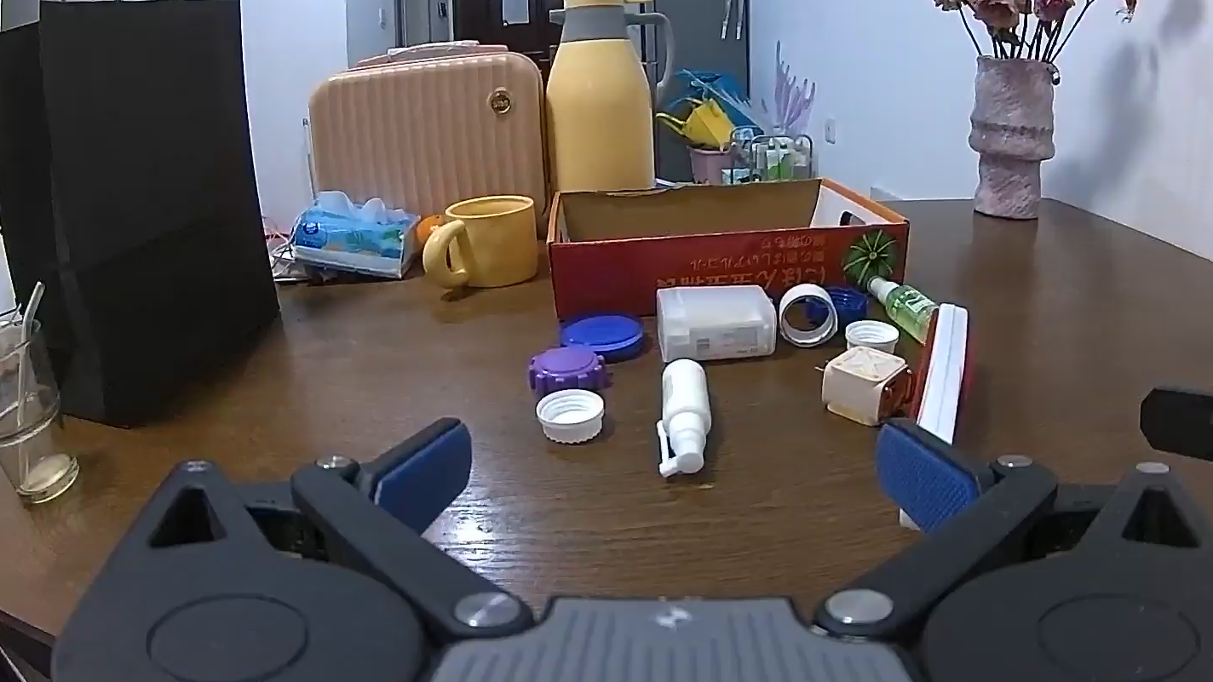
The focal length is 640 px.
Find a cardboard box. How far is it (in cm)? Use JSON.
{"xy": [618, 247], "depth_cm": 52.5}
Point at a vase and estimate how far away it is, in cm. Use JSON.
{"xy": [1011, 116], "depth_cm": 80.8}
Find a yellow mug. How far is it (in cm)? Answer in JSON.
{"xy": [486, 243], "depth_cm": 61.7}
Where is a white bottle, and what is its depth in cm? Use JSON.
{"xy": [685, 427], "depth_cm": 34.4}
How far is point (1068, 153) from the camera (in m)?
0.970
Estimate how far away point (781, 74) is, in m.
2.720
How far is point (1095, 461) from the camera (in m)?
0.311
